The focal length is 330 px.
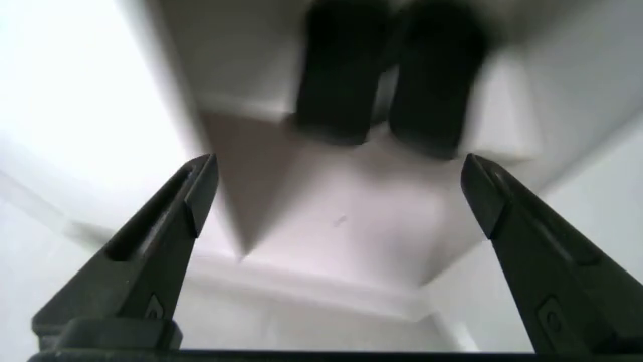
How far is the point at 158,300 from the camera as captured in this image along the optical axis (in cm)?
7.8

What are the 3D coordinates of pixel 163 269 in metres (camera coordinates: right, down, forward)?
(-0.038, 0.022, 0.080)

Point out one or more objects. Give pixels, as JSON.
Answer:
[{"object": "black slippers", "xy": [347, 75]}]

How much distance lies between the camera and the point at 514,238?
92 mm

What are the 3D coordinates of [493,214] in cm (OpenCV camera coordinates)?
(5.4, 1.1, 10.2)

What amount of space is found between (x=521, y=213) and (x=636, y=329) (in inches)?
1.34

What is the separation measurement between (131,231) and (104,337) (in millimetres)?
29

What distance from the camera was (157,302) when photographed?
0.254 ft

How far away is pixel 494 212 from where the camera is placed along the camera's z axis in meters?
0.101

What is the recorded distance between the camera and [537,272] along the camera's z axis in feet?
0.269

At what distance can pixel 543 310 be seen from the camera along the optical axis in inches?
3.17

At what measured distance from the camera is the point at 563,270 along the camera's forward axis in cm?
7.3

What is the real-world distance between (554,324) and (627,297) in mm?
16

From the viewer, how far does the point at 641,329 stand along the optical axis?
2.38 inches
